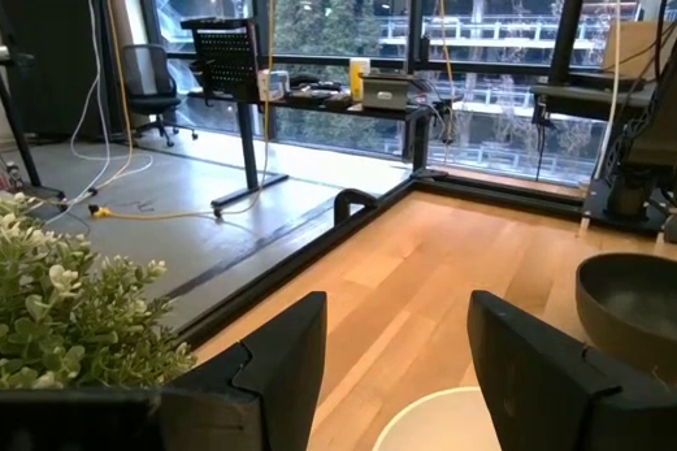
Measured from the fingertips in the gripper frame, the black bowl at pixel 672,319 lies 302 mm right, 165 mm down and 272 mm forward.
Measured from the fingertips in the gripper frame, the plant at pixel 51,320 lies 143 mm left, 38 mm down and 58 mm forward.
